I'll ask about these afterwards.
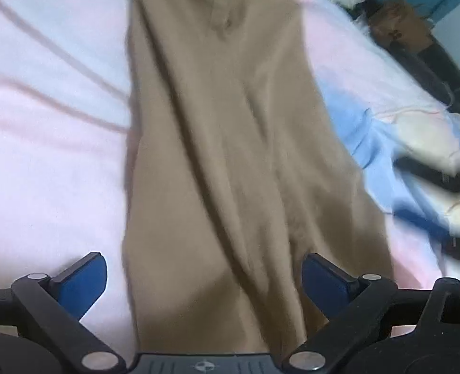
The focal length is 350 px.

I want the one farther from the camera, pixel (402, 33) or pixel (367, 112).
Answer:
pixel (402, 33)
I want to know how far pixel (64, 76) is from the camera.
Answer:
around 23.2 cm
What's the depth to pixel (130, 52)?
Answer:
around 27.7 cm
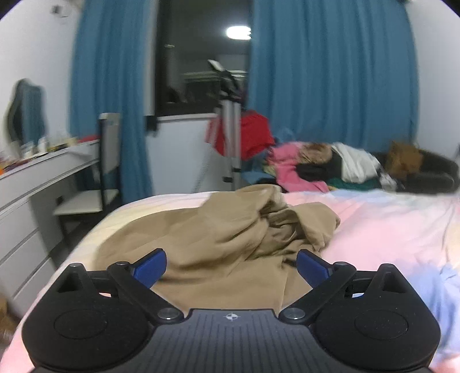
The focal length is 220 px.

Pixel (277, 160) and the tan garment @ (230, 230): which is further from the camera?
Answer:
pixel (277, 160)
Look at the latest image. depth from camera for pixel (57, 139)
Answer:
around 117.2 cm
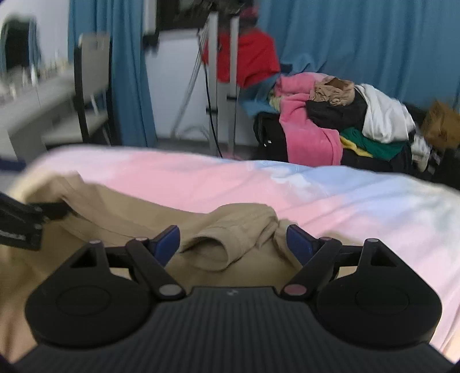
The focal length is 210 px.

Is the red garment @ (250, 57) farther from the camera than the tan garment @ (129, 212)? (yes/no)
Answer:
yes
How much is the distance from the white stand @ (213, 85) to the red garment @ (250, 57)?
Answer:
around 25.2 cm
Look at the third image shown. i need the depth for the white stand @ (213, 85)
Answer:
around 77.0 cm
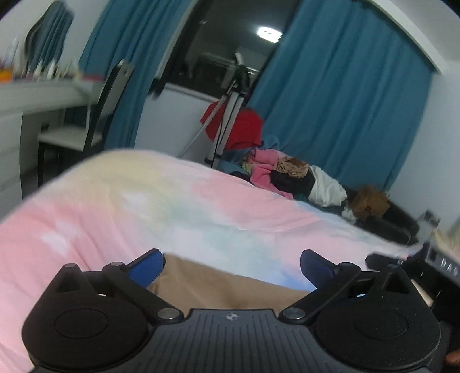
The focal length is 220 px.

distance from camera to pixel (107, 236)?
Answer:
around 26.9 cm
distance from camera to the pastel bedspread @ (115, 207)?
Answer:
around 32.1 cm
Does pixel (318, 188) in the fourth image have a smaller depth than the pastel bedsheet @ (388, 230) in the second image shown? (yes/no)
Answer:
no
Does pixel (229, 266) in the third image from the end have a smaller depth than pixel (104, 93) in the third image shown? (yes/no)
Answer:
yes
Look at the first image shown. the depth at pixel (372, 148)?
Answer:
around 48.0 cm
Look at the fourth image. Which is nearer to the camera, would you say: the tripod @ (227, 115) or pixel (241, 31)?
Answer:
the tripod @ (227, 115)
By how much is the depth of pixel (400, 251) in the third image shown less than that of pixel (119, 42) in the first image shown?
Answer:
7.9 cm
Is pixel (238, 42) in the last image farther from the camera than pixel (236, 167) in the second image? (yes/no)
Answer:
yes
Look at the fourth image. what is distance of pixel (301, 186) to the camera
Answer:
around 125.7 cm
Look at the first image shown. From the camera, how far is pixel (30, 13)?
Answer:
around 23.3 cm
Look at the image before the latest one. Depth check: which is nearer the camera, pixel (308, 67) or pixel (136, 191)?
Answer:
pixel (136, 191)
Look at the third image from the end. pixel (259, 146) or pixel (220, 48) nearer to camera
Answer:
pixel (259, 146)
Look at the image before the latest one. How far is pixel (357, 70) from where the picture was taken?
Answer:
around 104.7 cm
